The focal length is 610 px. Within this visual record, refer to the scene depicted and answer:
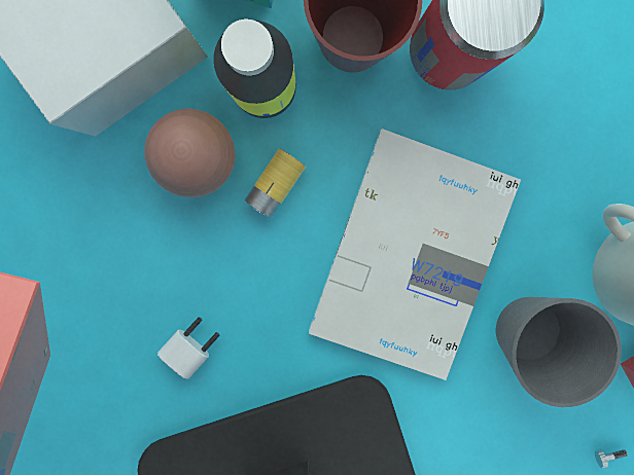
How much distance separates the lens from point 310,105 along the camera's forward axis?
495 mm

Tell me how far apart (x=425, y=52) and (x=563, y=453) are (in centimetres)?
35.8

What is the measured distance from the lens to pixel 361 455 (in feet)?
1.661

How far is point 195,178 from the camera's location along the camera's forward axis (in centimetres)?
43.9

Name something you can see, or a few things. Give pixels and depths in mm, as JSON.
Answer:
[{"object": "bolt", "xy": [608, 457], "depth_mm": 509}, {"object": "can", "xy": [477, 20], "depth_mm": 372}, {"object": "box", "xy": [81, 28], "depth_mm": 404}]

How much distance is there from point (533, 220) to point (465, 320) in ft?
0.334

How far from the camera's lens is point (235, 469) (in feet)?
1.659

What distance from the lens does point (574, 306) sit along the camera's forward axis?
0.455m

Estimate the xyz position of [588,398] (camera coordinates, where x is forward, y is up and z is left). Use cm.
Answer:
(43.5, -11.7, -19.8)

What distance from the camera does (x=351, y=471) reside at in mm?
507

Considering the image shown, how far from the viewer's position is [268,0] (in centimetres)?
47.0

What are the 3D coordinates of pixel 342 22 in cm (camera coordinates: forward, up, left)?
(48.7, 17.2, -2.0)

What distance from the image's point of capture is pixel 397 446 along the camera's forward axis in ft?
1.660

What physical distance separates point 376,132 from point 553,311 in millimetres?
211
